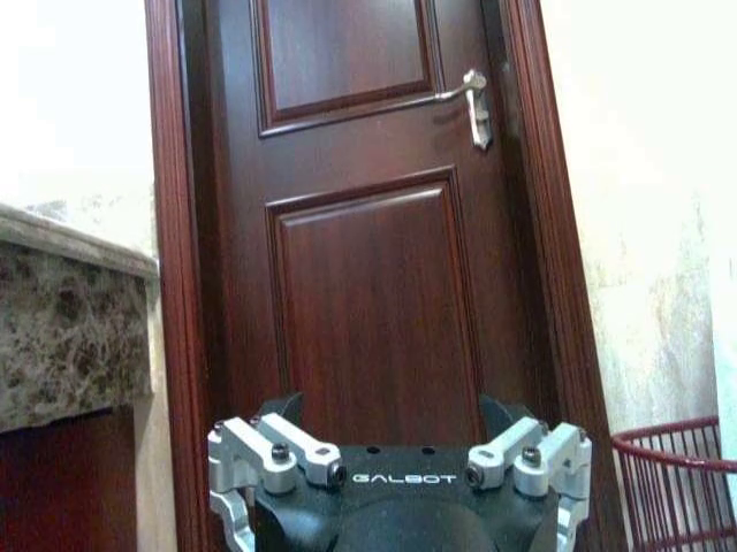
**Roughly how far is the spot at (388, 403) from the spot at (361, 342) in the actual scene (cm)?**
My estimate is 12.3 centimeters.

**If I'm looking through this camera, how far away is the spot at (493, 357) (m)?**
It's roughly 0.860 meters from the lens.

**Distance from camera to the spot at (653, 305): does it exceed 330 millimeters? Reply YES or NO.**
YES

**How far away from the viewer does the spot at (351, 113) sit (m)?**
The camera is 0.927 meters from the spot at (351, 113).

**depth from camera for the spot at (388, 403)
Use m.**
0.861 meters or so.

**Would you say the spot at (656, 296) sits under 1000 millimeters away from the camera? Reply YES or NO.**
YES

